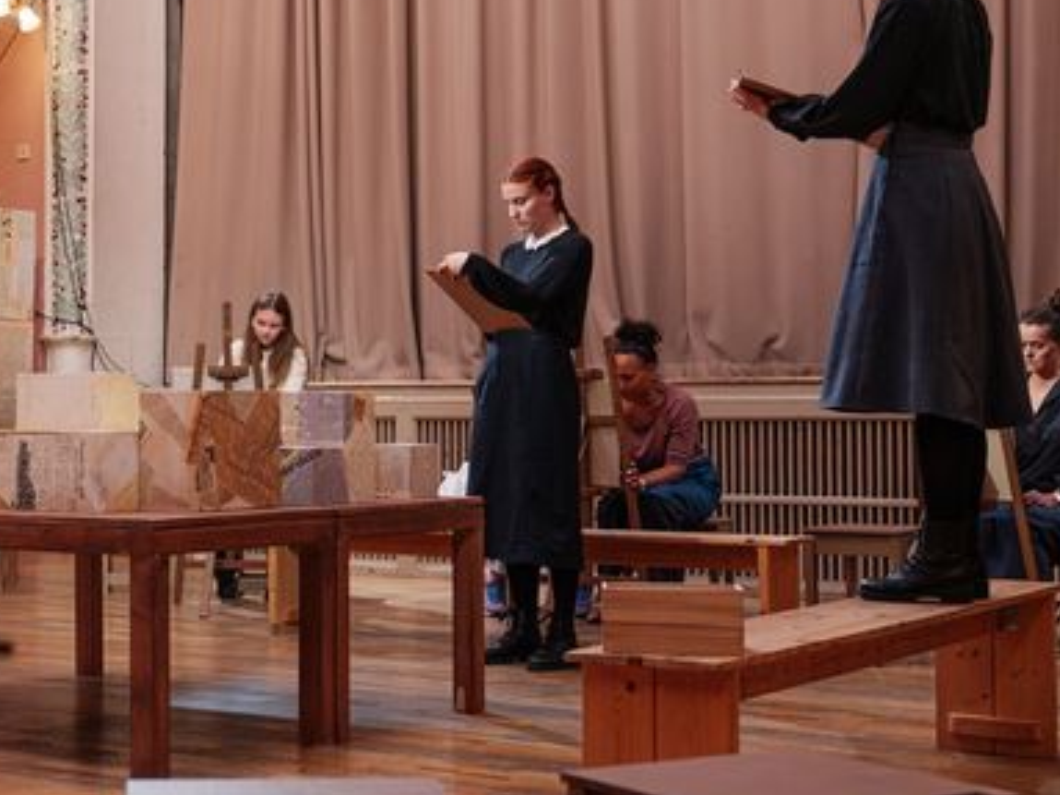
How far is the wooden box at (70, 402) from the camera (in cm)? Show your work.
Opposite edges: (14, 401), (140, 401)
Real span ~ 26.2 cm
Span in the image = 140 - 14 = 126 px
Focal length ~ 1880 px
Depth = focal length * real span / span in the image = 1880 * 26.2 / 126 = 390.9 cm
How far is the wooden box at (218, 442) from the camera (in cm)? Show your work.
Opposite edges: (139, 448), (280, 448)
Real span ~ 28.8 cm
Span in the image = 280 - 139 = 141 px
Depth = focal length * real span / span in the image = 1880 * 28.8 / 141 = 384.0 cm
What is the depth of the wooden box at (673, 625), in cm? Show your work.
Opposite edges: (601, 618), (746, 622)
Real span ~ 22.8 cm
Span in the image = sqrt((746 - 601)**2 + (622 - 618)**2) = 145 px
Depth = focal length * real span / span in the image = 1880 * 22.8 / 145 = 295.6 cm
